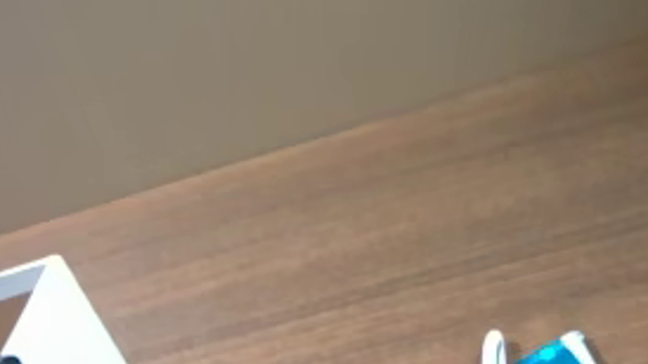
(1) what's the real distance the spot at pixel (131, 8) to the spot at pixel (455, 277)
Solution: about 0.332 m
(2) Tell me the distance from the viewpoint to the spot at pixel (261, 211).
Solution: about 0.562 m
(3) Depth estimate for the spot at pixel (455, 277), please.
Solution: about 0.414 m
